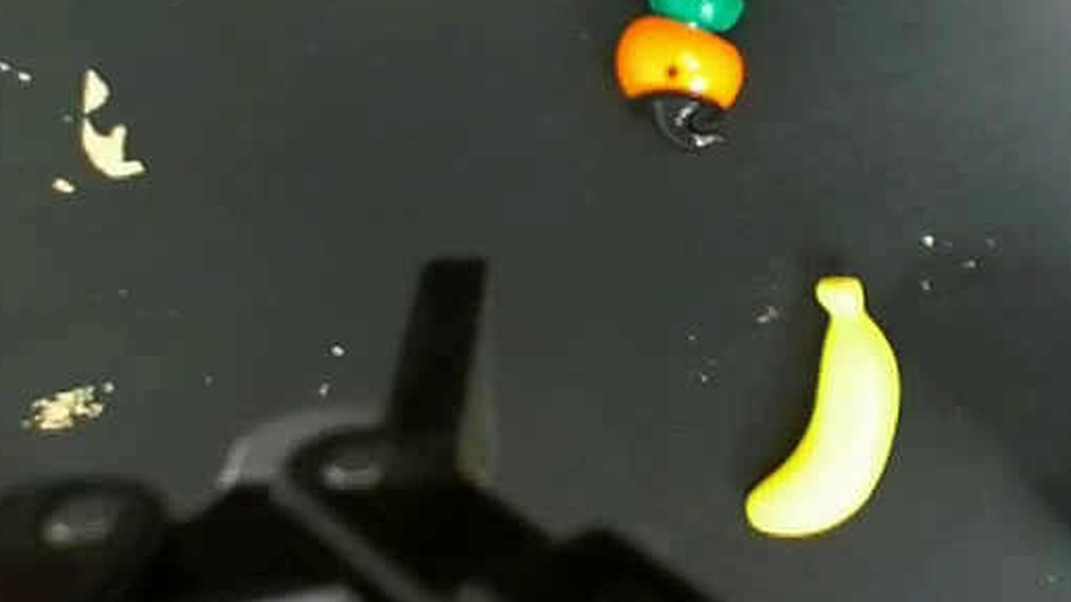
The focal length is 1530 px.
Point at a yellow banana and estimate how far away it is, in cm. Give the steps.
Pixel: (811, 496)
Edges: (798, 536), (870, 318)
Apparent span = √((870 - 798)² + (536 - 318)²) = 230 px
Physical span ≈ 8.4 cm
Depth = focal length · physical span / apparent span = 1530 · 8.4 / 230 = 55.9 cm
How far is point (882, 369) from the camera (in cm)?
52.9
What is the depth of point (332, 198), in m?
0.558
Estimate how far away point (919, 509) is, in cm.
56.0
